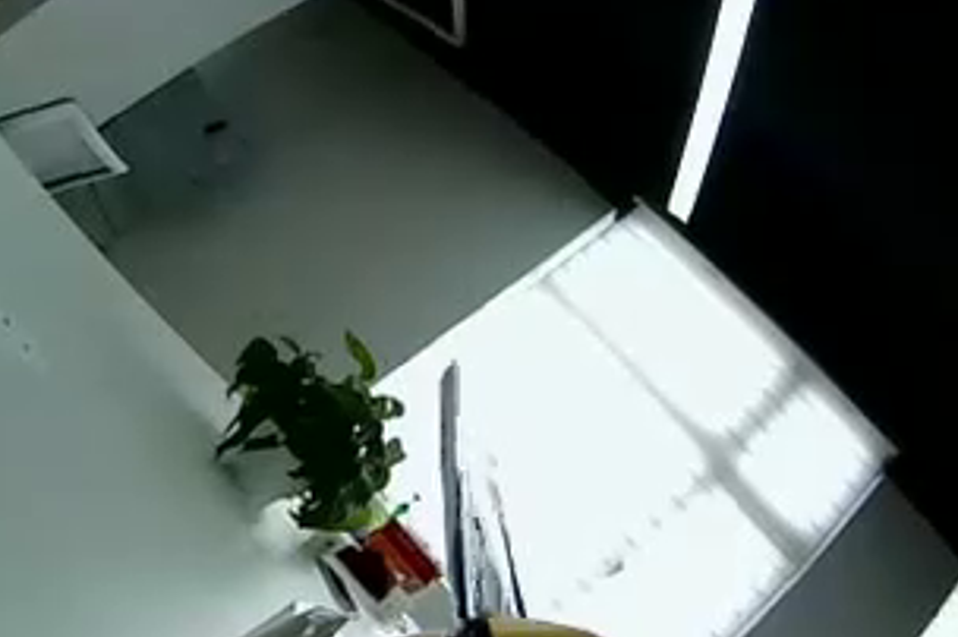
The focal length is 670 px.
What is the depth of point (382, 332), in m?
2.872
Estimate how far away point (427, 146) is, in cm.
331.4
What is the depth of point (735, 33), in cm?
182.5
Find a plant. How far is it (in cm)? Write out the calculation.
Position in the image: (326, 424)
Edges: (228, 430), (382, 430)
Apparent size = 382 - 228 = 154 px
Physical size: about 27.0 cm
Distance from the camera = focal length * physical size / apparent size = 670 * 27.0 / 154 = 117.5 cm
